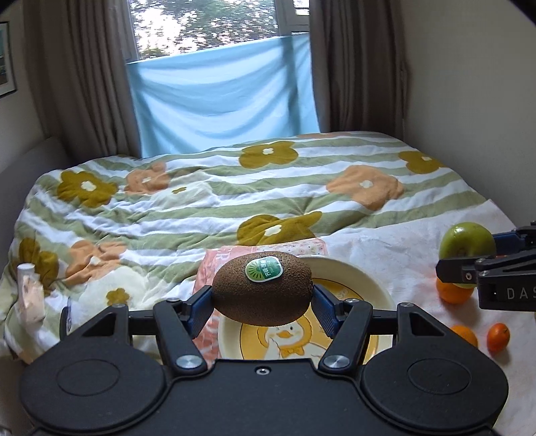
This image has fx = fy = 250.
Edge to edge, the kiwi spans 5.6 cm.
